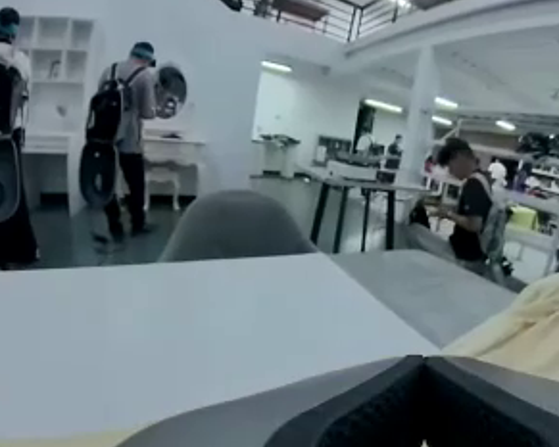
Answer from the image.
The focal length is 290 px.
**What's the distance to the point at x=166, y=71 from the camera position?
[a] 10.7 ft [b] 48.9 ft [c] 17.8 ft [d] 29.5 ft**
[a]

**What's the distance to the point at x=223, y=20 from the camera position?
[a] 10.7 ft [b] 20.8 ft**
[a]

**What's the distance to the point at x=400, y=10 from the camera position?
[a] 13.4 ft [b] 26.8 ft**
[a]

